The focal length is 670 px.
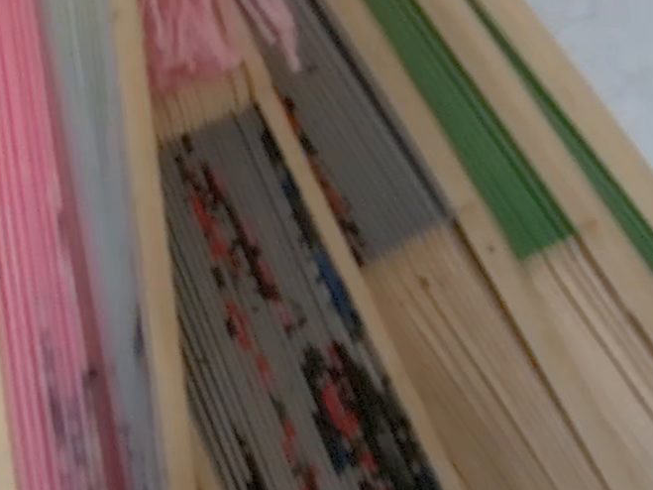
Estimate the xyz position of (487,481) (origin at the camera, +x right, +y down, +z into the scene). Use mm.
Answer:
(25, 37, 122)

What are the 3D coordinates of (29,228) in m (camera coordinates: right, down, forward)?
(-0.034, -0.002, 0.072)

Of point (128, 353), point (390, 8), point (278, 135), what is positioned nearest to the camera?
point (128, 353)

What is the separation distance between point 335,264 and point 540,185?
45mm

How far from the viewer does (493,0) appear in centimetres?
13.5

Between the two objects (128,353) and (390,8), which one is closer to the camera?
(128,353)

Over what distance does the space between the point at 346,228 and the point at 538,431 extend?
4.5 centimetres

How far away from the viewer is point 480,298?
12.2cm

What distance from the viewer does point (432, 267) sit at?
11.9 cm

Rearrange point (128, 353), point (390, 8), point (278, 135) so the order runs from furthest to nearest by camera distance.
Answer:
1. point (390, 8)
2. point (278, 135)
3. point (128, 353)

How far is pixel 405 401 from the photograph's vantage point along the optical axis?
10.3 cm

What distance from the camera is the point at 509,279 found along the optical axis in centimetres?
12.4

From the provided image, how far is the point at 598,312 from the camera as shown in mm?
130

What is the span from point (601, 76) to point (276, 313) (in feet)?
0.323

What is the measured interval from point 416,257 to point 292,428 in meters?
0.036

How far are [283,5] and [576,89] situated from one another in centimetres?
5.9

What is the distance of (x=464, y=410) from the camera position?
0.121 meters

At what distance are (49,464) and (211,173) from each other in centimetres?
4.4

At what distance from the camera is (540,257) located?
0.127m

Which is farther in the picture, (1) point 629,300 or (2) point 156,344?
(1) point 629,300

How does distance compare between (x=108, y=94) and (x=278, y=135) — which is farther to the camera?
(x=278, y=135)

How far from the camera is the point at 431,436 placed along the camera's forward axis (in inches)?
4.14

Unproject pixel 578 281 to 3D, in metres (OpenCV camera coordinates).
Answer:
(0.040, 0.006, 0.129)
